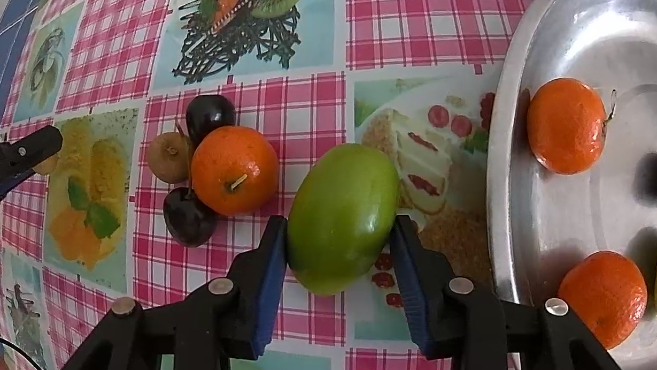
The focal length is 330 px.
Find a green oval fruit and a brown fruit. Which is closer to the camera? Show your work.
Green oval fruit: pixel (345, 203), depth ≈ 10.4 cm
Brown fruit: pixel (170, 148), depth ≈ 13.9 cm
Comparison: 10.4 < 13.9
Answer: green oval fruit
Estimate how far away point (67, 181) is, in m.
0.182
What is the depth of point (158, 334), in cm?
6.2
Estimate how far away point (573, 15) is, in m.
0.114
